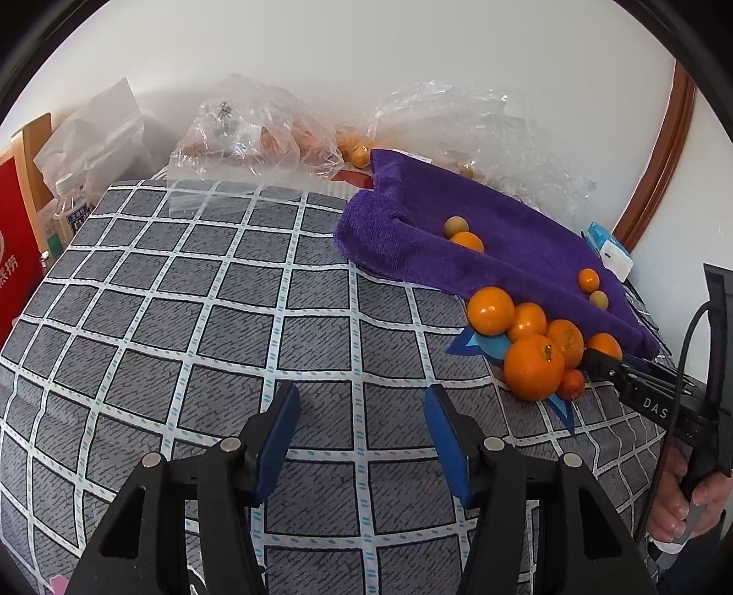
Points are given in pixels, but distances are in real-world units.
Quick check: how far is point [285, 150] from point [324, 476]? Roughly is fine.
It's about 0.28 m.
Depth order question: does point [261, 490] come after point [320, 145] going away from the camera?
nope
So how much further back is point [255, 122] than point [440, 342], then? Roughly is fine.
Around 0.07 m deeper.
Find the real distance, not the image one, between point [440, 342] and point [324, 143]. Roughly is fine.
Estimated: 0.24 m.
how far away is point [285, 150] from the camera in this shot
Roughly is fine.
Roughly 0.24 m from the viewpoint.
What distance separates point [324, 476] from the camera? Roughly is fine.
Around 0.10 m.
